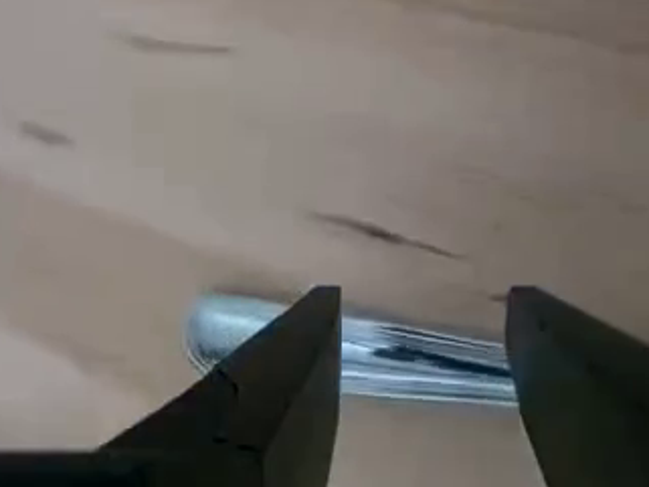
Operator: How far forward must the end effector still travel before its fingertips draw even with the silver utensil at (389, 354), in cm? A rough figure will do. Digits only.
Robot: 2
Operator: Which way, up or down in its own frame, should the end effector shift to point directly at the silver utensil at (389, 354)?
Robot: down
